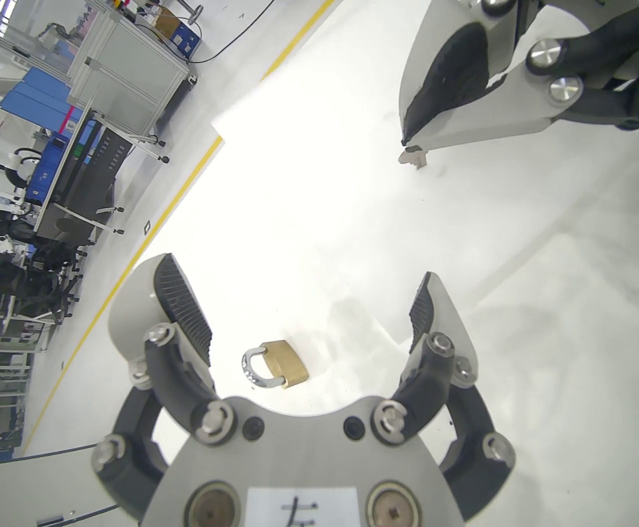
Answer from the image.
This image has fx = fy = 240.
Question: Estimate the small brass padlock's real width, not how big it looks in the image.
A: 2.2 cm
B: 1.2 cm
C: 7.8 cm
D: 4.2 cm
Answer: D: 4.2 cm

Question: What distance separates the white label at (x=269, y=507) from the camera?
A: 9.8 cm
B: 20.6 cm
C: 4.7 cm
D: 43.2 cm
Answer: C: 4.7 cm

